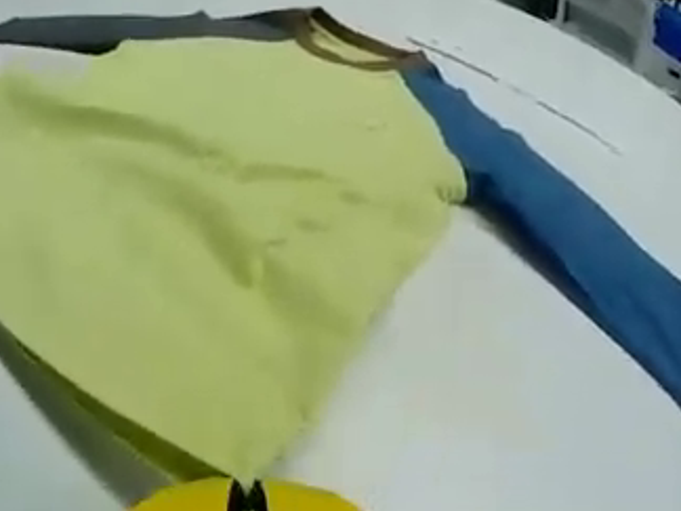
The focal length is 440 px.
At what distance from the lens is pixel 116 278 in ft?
0.579

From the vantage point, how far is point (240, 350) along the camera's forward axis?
163 mm

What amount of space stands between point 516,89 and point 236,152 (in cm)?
35.6

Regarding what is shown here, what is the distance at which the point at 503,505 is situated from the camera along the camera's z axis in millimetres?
151

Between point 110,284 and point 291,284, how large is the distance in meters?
0.079

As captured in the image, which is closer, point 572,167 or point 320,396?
point 320,396

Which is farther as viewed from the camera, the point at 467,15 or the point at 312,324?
the point at 467,15

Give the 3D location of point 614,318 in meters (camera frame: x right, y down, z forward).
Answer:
(0.169, 0.034, 0.232)

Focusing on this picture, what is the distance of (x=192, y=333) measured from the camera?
6.47 inches

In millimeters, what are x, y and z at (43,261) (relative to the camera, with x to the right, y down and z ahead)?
(-139, 1, 176)

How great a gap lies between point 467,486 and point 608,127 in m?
0.486

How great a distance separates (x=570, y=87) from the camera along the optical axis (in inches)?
20.84

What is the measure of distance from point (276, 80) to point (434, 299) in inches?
9.25

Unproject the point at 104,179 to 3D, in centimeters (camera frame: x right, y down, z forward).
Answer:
(-13.3, -4.6, 22.6)

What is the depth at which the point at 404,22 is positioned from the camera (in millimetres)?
561

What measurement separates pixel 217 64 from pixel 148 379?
0.308 meters

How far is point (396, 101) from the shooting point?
0.356 meters

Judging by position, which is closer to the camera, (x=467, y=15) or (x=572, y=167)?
(x=572, y=167)

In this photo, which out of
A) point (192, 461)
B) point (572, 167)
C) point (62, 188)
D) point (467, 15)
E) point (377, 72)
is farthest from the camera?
point (467, 15)

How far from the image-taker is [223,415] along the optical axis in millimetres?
140

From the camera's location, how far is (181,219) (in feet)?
0.692

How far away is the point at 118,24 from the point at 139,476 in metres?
0.501

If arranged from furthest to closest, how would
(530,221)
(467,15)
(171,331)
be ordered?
(467,15), (530,221), (171,331)
